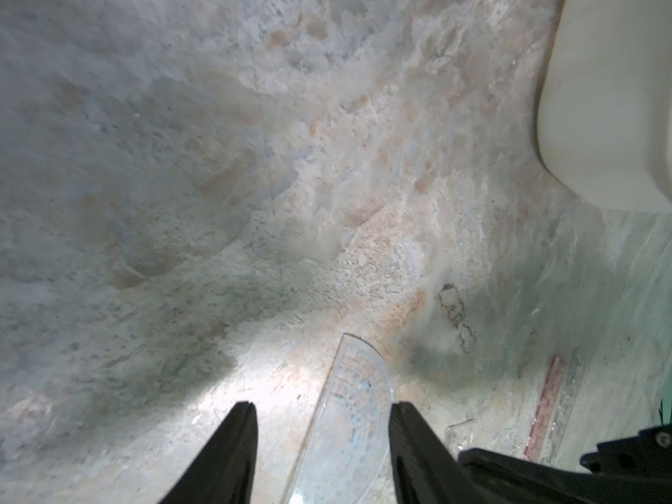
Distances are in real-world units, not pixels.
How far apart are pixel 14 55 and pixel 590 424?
535 mm

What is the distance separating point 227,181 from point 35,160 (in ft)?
0.165

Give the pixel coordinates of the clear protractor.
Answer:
(358, 393)

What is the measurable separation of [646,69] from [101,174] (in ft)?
0.755

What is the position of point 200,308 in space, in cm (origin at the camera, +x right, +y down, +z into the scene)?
(-4.9, 1.9, 10.0)

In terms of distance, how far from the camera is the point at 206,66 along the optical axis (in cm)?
9.1

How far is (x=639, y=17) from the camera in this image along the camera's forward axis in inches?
5.76

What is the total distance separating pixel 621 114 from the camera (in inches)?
5.92

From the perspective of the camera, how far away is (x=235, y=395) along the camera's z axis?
0.363 ft

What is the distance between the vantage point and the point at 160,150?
0.287ft

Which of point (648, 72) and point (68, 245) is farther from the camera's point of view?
point (648, 72)

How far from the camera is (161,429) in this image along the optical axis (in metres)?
0.098

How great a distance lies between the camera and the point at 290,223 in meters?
0.113

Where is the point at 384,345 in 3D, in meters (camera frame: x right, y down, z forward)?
(0.025, 0.047, 0.150)

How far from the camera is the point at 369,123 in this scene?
12.7 cm

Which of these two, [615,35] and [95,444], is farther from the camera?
[615,35]

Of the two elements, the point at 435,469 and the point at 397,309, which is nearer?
the point at 435,469

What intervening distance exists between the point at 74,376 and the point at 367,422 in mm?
129
